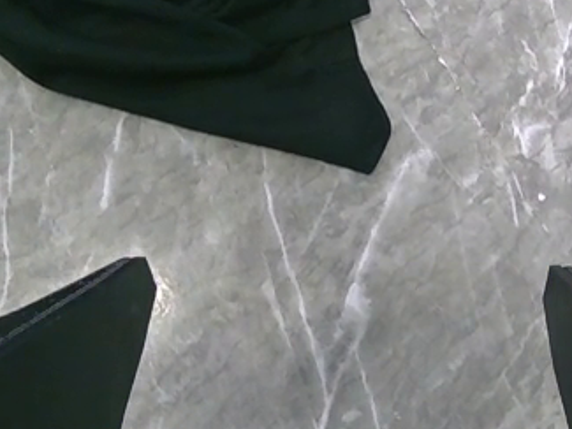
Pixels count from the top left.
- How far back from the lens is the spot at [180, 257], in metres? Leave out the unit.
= 0.343
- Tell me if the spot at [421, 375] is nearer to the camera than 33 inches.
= Yes.
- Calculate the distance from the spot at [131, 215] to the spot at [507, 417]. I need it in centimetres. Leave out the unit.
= 21.6
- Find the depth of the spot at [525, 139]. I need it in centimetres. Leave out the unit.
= 37.6
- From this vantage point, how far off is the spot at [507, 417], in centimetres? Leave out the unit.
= 34.8
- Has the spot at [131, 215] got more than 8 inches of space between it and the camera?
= Yes.
